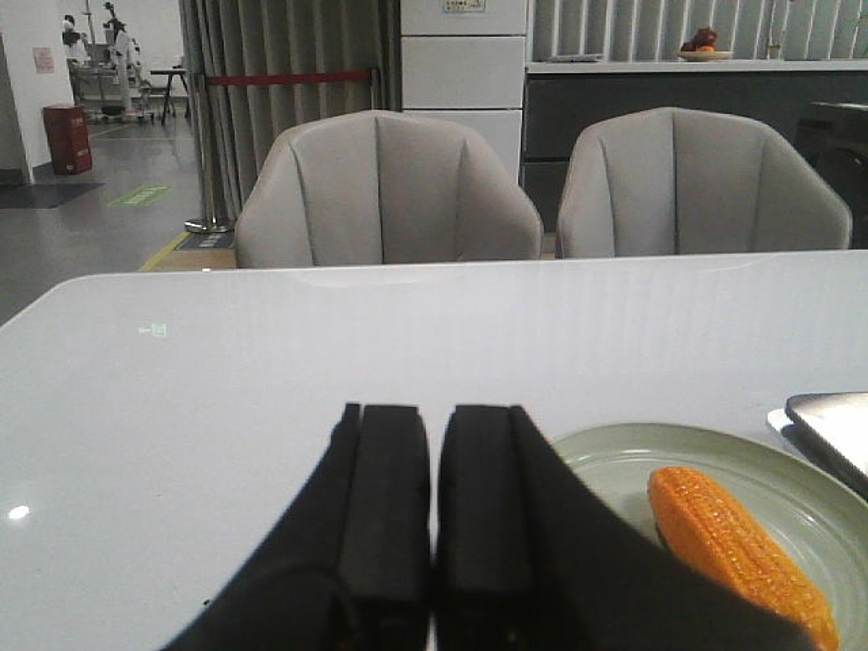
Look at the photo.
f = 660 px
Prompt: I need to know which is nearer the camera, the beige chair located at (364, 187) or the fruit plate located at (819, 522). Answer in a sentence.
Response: The fruit plate sits closer.

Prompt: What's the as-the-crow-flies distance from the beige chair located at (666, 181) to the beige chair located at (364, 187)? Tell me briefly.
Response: Roughly 54.2 centimeters in a straight line.

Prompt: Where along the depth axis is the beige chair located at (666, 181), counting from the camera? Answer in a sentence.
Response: Its depth is about 120.1 centimeters.

